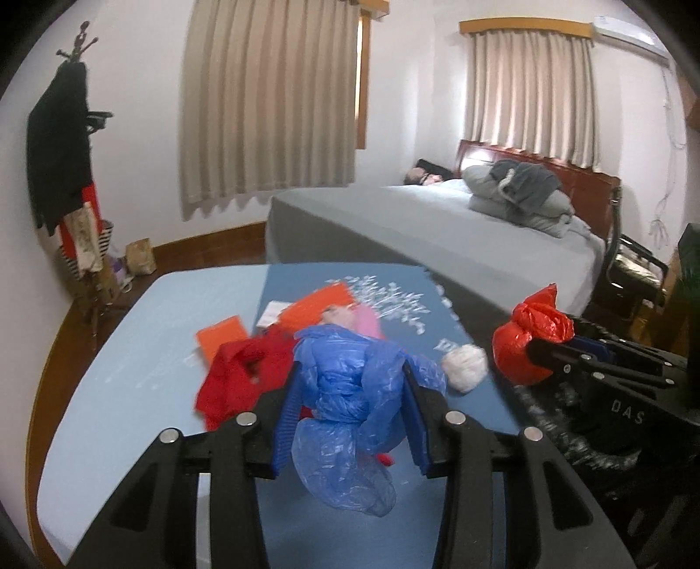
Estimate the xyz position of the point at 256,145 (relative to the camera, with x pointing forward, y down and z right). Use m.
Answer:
(1.745, -1.179, -0.729)

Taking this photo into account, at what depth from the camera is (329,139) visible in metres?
2.039

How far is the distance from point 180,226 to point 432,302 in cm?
203.8

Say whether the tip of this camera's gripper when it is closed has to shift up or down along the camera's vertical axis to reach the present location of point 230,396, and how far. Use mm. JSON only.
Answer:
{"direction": "down", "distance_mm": 47}

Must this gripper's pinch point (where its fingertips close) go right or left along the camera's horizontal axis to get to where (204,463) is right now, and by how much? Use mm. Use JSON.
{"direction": "left", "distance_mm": 42}

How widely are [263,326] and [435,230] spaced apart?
854 mm

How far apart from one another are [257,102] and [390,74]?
59.50 inches

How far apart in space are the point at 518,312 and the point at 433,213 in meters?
1.232

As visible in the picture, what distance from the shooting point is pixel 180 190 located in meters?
1.615

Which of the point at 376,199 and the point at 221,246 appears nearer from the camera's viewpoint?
the point at 376,199

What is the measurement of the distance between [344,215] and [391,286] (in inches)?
29.56

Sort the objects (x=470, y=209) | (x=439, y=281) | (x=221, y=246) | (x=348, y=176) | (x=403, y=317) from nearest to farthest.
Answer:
(x=403, y=317)
(x=439, y=281)
(x=470, y=209)
(x=221, y=246)
(x=348, y=176)

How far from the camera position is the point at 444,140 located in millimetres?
2597

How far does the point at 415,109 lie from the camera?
8.144 ft

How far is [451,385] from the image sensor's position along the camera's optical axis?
27.5 cm

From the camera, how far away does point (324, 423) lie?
10.9cm

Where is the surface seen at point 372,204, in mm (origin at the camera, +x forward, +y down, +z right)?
(1353, -496, 118)

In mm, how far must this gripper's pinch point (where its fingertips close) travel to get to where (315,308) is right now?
195

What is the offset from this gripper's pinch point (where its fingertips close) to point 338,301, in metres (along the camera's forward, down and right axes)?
(0.208, -0.031, -0.014)

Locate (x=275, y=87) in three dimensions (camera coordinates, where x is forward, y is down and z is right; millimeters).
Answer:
(1561, -1649, -586)

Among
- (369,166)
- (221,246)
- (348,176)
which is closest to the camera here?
(221,246)

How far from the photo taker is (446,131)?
253.2 centimetres

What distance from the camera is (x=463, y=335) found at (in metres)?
0.380

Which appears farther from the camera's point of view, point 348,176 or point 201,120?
point 348,176

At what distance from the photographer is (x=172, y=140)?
1381mm

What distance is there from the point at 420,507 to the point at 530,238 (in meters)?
1.334

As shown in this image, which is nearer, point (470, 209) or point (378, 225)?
point (378, 225)
